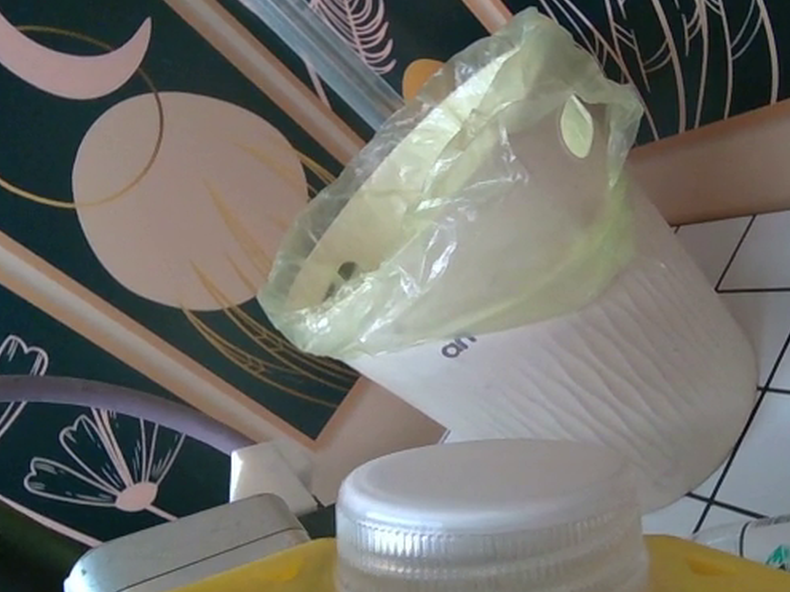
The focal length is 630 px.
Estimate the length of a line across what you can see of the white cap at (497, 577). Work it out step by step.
True span ≈ 4.0 cm
Endpoints: (335, 577), (647, 577)
Span in the image = 647 - 335 = 312 px
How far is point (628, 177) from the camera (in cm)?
39.7
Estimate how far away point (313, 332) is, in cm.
38.4
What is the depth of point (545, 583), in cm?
7.2
